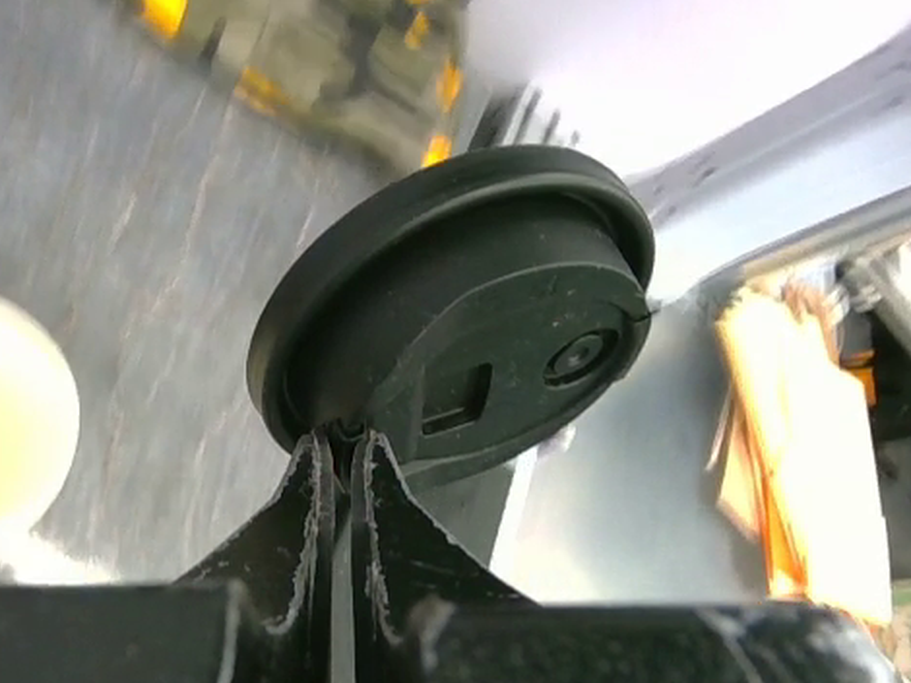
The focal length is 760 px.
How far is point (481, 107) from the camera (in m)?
0.693
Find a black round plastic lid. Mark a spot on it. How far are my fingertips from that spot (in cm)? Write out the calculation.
Where the fingertips would meet: at (345, 451), depth: about 14.9 cm
Black round plastic lid: at (470, 309), depth: about 12.7 cm
Ahead = object depth - fingertip depth = 12.7 - 14.9 = -2.2 cm
Right of the fingertips: about 2.1 cm
Down from the fingertips: about -2.6 cm
Distance = sqrt(ahead^2 + right^2 + down^2) = sqrt((-2.2)^2 + 2.1^2 + (-2.6)^2) = 4.0 cm
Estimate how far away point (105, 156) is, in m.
0.427
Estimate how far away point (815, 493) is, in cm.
76.5
